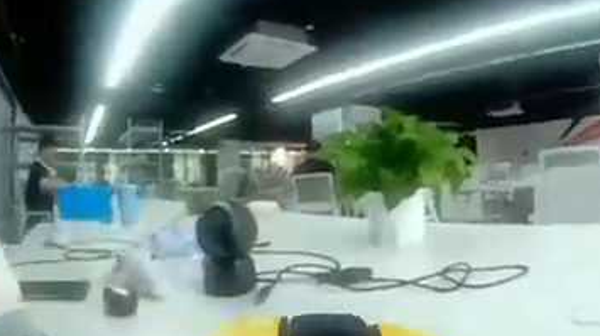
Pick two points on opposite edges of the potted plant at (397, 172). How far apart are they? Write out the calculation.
Physical size ≈ 28.4 cm
Edge pixels: (355, 201), (456, 134)
Size in the image = √((456 − 355)² + (201 − 134)²) = 121 px
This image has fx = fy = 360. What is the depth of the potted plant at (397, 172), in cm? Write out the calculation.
Distance = focal length × physical size ÷ size in the image = 360 × 28.4 ÷ 121 = 84.5 cm
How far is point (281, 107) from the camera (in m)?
5.618
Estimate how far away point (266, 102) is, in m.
5.579
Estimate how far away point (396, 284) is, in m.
0.512
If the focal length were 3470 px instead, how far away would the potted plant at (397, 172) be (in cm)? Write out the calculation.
Distance = focal length × physical size ÷ size in the image = 3470 × 28.4 ÷ 121 = 814.4 cm
